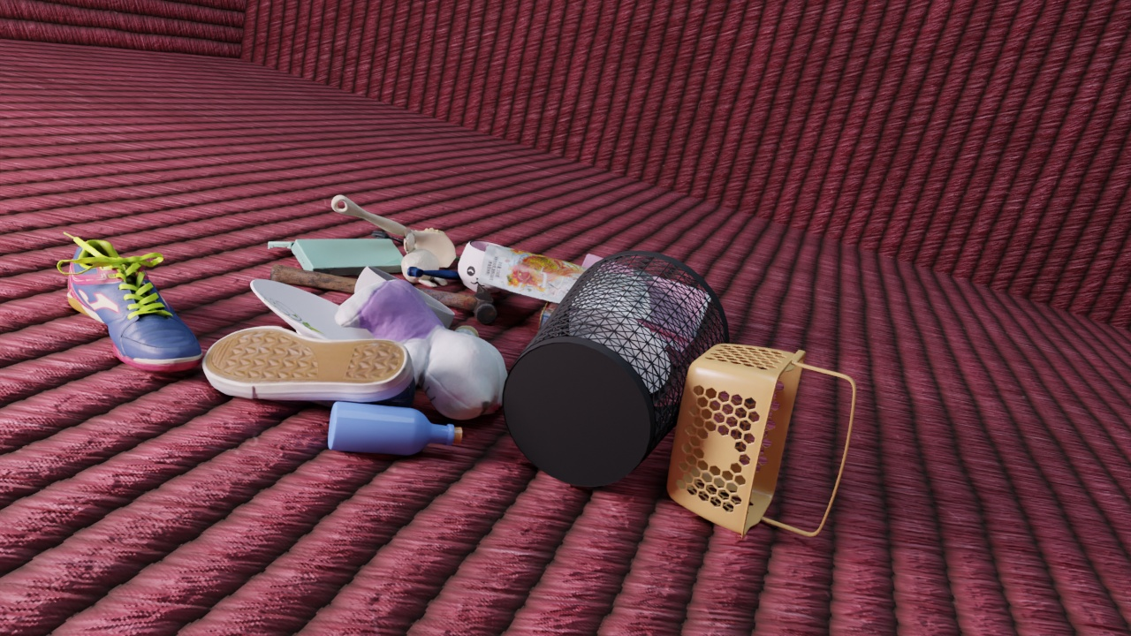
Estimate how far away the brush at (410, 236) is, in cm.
135.0
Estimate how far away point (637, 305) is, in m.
1.30
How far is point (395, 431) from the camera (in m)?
0.79
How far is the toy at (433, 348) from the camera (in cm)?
92.7
